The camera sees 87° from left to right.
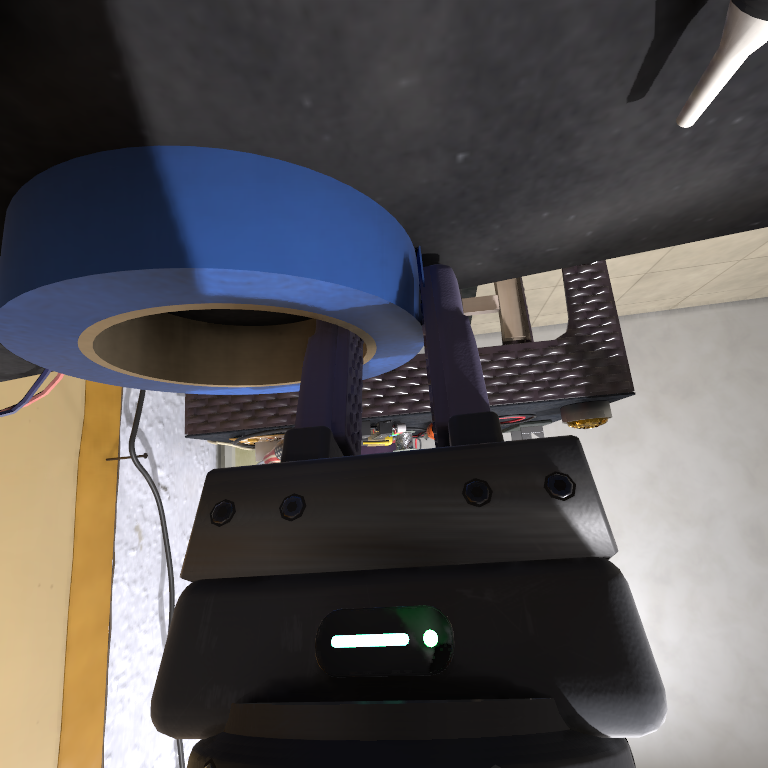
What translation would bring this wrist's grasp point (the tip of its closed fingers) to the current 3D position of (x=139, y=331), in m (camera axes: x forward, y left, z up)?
(0.006, 0.083, -0.011)

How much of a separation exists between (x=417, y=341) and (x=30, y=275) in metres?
0.090

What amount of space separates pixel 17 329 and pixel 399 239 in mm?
90

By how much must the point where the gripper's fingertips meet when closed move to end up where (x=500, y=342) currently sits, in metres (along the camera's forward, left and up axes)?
(2.375, -0.726, 0.230)

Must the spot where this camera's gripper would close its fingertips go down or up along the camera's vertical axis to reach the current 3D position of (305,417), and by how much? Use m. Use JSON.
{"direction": "down", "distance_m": 0.037}

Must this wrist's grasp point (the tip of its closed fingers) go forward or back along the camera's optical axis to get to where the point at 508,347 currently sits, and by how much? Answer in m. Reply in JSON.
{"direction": "forward", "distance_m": 0.381}

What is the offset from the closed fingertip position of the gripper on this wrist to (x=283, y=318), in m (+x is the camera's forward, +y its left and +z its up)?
(0.033, 0.042, -0.003)

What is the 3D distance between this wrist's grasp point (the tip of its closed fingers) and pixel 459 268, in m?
0.025

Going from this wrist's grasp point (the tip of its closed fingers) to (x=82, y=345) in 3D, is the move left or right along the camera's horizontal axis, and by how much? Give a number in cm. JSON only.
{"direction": "left", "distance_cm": 7.8}

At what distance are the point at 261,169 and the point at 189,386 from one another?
0.100 metres

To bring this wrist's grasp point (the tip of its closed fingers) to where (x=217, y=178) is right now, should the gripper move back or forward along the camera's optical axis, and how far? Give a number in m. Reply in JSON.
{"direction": "back", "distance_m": 0.052}

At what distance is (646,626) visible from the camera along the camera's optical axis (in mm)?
2096

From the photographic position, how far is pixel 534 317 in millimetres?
2317

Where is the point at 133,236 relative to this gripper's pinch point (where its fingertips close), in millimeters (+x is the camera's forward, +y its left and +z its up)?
(-57, 46, -3)

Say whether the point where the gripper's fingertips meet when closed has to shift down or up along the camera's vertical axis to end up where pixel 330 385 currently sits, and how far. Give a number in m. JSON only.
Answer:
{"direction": "down", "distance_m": 0.029}

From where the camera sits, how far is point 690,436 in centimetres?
223.9

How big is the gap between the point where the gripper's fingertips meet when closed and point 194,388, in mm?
87

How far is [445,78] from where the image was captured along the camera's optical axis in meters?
0.066

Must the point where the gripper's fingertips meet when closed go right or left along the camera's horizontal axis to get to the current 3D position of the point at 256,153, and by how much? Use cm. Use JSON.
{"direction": "left", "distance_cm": 2.7}

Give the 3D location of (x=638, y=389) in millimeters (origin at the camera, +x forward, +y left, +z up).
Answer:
(2327, -1479, -32)
